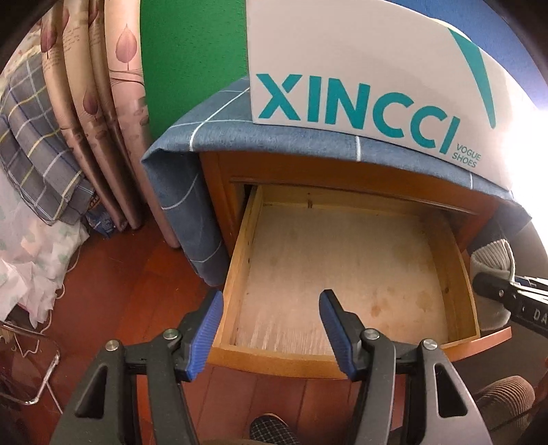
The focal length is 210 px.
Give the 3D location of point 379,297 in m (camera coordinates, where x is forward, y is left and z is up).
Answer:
(0.284, -0.168, -0.096)

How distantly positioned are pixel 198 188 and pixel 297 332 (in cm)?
23.0

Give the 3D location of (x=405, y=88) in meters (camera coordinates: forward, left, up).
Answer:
(0.097, -0.095, 0.103)

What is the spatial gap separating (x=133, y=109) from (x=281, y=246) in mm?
429

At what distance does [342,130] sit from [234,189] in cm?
16.9

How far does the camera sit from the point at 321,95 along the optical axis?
0.12m

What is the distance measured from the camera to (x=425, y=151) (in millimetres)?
129

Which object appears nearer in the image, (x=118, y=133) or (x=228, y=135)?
(x=228, y=135)

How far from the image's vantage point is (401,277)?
0.30 meters

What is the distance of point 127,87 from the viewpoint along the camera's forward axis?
0.28 m

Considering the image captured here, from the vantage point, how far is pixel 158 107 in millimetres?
542

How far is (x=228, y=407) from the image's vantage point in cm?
37.3

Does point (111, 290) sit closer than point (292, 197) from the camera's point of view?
No

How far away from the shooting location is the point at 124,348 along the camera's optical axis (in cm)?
6.2

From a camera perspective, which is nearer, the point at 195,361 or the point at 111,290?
the point at 195,361

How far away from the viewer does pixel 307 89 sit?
0.396ft

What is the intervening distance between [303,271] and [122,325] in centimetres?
59.2

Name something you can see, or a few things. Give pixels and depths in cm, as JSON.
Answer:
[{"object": "wooden drawer", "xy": [236, 274], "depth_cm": 24.8}, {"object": "blue checked cloth", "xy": [212, 134], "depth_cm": 14.5}, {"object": "white XINCCI shoe box", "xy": [360, 75], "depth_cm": 10.2}, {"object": "floor", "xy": [130, 291], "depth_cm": 57.0}]
